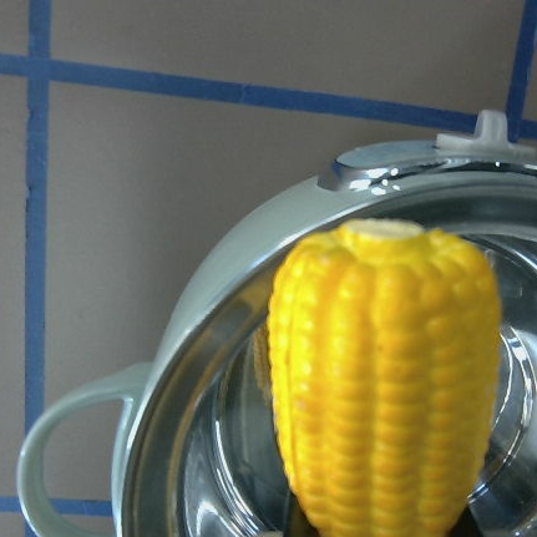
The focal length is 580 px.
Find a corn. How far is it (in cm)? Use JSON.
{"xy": [386, 305], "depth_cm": 10.4}
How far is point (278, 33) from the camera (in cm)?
28.6
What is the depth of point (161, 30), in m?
0.280
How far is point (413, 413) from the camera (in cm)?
11.0
